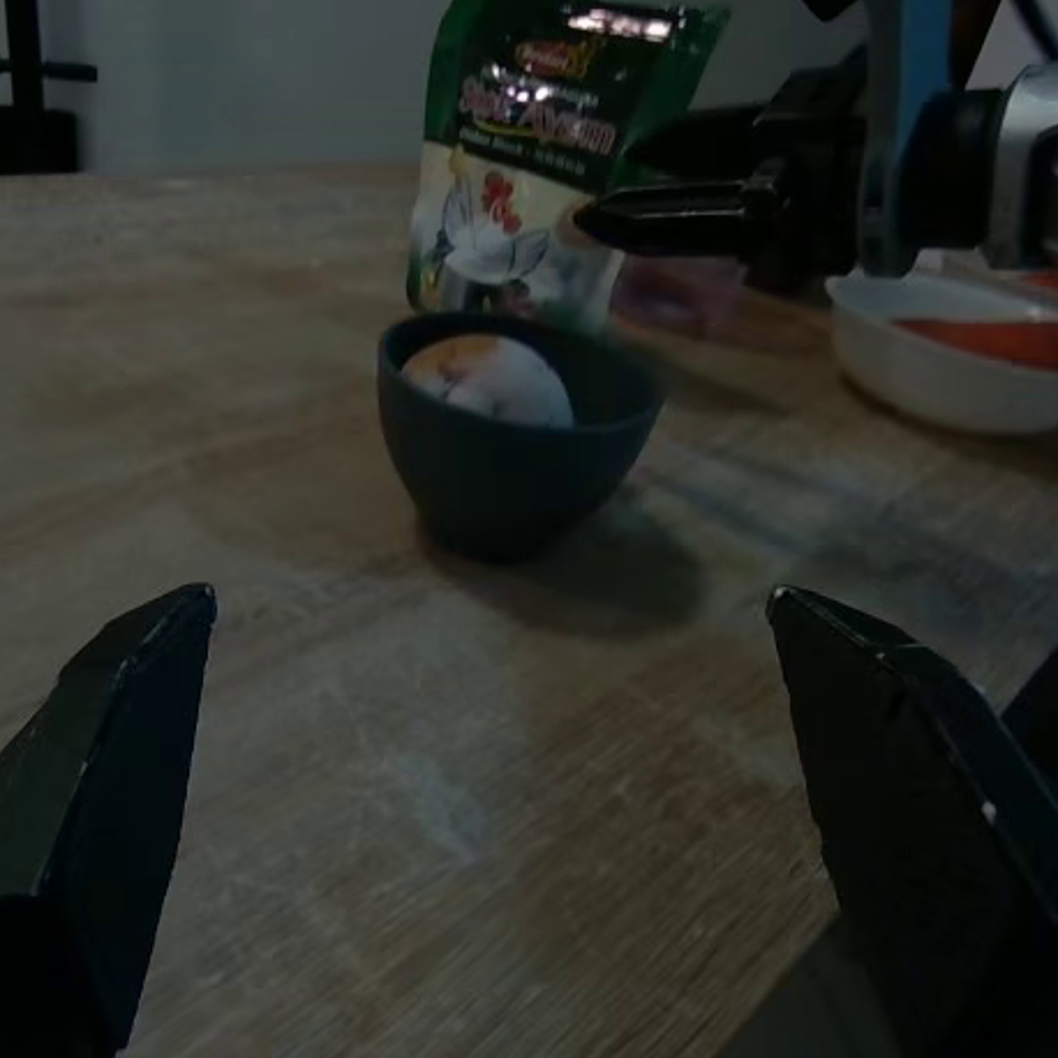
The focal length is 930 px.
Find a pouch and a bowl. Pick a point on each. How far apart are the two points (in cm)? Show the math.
Pouch: at (548, 148), depth ~ 45.8 cm
Bowl: at (513, 426), depth ~ 27.4 cm
Difference in the image plane ~ 15.2 cm
Depth difference = 45.8 - 27.4 = 18.4 cm
Distance = sqrt(difference in the image plane**2 + depth difference**2) = sqrt(15.2**2 + 18.4**2) = 23.9 cm
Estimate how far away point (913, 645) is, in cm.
8.8
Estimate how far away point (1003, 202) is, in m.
0.287
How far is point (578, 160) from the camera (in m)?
0.449
